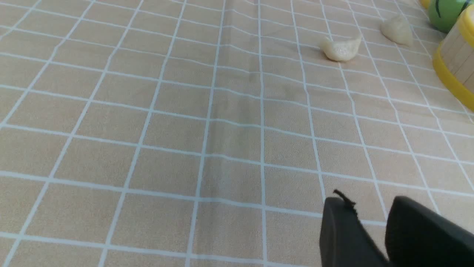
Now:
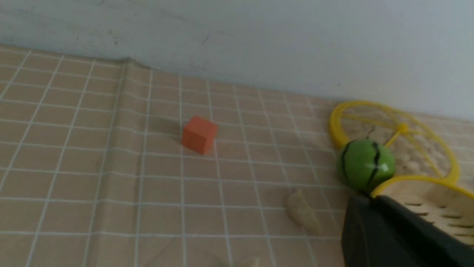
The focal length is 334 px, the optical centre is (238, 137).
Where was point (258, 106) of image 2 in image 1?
out of view
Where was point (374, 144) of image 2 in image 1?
out of view
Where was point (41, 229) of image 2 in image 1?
[187, 1]
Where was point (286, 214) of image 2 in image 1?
[381, 34]
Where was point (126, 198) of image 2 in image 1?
[247, 0]
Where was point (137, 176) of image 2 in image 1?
out of view
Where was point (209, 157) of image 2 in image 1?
out of view
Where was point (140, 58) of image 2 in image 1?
out of view
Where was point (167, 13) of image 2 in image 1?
out of view
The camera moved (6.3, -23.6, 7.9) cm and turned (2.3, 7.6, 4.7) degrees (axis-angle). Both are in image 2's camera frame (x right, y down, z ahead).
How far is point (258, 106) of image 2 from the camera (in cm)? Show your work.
Match in image 1: out of view, so can't triangulate
Estimated depth ≈ 58.3 cm
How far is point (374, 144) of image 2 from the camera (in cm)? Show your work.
Match in image 1: out of view, so can't triangulate
Estimated depth ≈ 45.7 cm
